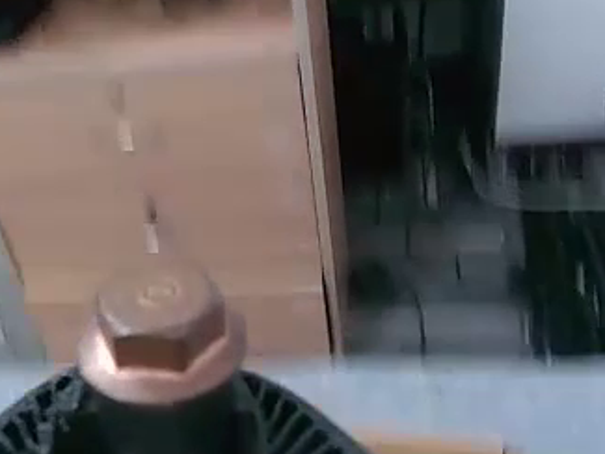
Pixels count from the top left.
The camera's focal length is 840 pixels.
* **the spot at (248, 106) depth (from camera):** 1.045 m
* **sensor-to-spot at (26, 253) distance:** 1.193 m
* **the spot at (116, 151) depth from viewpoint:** 1.085 m
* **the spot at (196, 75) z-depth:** 1.019 m
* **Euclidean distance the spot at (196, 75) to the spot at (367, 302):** 0.554 m
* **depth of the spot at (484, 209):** 1.541 m
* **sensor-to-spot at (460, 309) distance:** 1.379 m
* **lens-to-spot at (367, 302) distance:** 1.413 m
